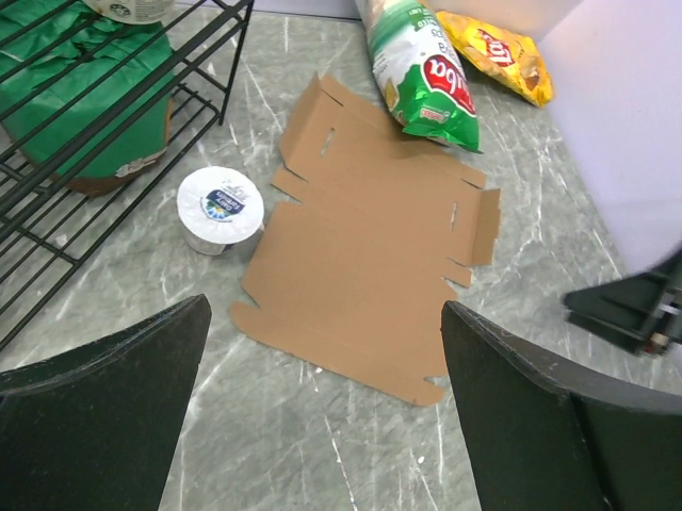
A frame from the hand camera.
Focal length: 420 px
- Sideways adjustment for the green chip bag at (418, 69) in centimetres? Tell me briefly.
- 9.3 cm to the right, more or less.
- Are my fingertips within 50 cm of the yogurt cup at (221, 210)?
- Yes.
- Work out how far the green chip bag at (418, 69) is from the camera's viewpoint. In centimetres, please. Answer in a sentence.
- The camera is 49.0 cm from the green chip bag at (418, 69).
